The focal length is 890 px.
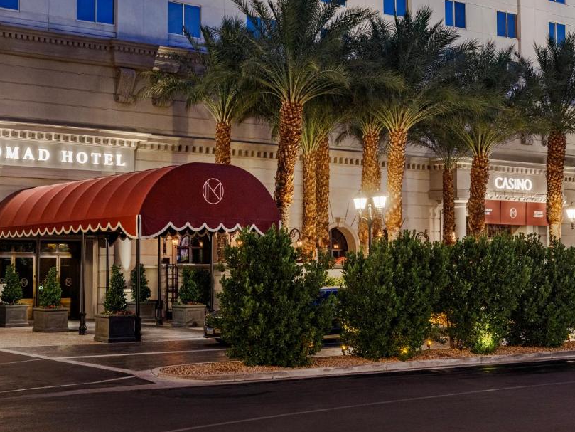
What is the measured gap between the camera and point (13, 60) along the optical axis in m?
32.3

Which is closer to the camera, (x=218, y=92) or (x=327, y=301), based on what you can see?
(x=327, y=301)

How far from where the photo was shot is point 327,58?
98.7 ft

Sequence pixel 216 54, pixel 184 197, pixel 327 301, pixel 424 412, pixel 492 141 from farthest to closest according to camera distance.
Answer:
pixel 492 141, pixel 216 54, pixel 184 197, pixel 327 301, pixel 424 412

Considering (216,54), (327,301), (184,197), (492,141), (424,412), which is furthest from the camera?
(492,141)

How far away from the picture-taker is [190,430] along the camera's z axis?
12.0 metres

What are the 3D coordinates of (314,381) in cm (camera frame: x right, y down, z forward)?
(53, 327, 1763)

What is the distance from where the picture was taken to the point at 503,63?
37491 millimetres

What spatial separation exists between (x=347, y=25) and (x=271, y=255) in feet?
45.0

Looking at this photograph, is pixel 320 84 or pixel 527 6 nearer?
pixel 320 84

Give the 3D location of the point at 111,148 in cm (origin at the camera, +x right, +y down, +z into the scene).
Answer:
(-670, -258, 3383)

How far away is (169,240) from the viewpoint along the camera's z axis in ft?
119

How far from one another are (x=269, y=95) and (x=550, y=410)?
22.2 metres

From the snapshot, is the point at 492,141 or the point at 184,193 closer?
the point at 184,193

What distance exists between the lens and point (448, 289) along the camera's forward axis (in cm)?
2252

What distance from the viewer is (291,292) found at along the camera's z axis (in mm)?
19205

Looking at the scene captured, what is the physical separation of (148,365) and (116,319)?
594 cm

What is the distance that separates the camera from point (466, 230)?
43.3m

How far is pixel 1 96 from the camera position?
105 feet

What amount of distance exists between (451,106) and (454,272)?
13508 millimetres

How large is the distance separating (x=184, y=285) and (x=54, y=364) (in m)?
11.8

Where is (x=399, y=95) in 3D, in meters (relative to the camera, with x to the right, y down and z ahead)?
(4.15, -4.47, 33.28)

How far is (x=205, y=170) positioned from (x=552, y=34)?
90.2 feet
